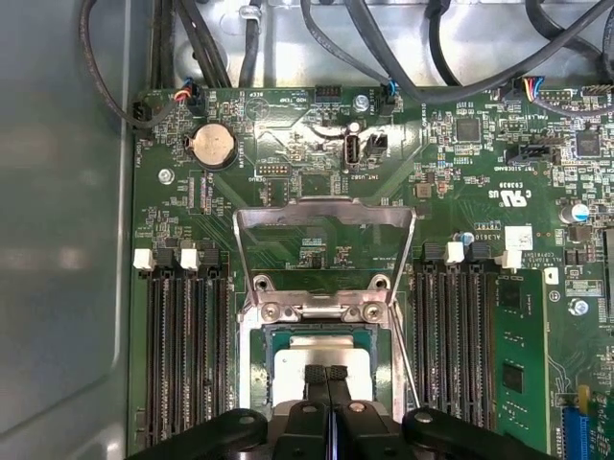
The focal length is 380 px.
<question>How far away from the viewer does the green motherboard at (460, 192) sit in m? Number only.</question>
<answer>0.181</answer>
